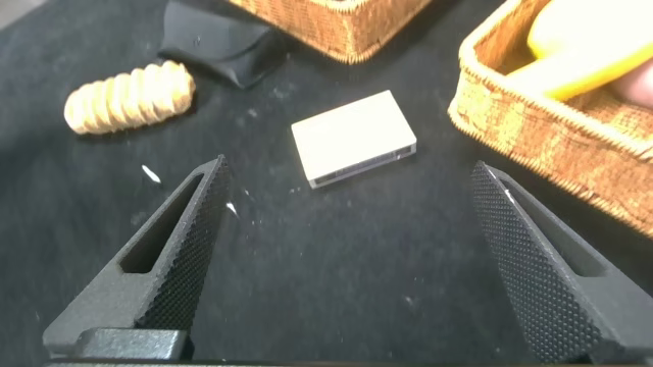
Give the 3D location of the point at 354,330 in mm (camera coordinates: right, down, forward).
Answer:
(21, 101, 231)

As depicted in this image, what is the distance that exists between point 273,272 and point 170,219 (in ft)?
0.581

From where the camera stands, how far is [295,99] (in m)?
0.345

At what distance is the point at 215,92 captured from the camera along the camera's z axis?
0.375 metres

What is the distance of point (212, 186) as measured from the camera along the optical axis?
4.26 inches

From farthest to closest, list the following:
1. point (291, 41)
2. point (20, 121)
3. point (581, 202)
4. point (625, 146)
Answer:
point (20, 121) → point (291, 41) → point (581, 202) → point (625, 146)

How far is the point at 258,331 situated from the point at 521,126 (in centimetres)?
24.4

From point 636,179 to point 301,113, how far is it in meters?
0.262

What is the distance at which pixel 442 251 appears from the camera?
0.244 metres

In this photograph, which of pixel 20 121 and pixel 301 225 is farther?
pixel 20 121

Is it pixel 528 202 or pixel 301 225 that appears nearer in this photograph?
pixel 528 202

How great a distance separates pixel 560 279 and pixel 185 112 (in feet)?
1.231

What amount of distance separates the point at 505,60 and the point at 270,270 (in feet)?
0.914

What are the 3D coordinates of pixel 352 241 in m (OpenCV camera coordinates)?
(0.022, 0.043, 0.262)

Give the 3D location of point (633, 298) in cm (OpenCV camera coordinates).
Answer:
(6.8, 2.4, 7.2)

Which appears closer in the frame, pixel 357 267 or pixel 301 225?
pixel 357 267

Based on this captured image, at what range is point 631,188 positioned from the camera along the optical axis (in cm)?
21.0

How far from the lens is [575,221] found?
0.772 feet

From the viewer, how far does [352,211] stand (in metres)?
0.274

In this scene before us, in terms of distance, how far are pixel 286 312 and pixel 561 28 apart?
12.23 inches

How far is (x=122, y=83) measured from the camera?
355mm

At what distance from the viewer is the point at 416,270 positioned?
9.50 inches

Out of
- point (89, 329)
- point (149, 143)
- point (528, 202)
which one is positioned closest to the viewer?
point (89, 329)
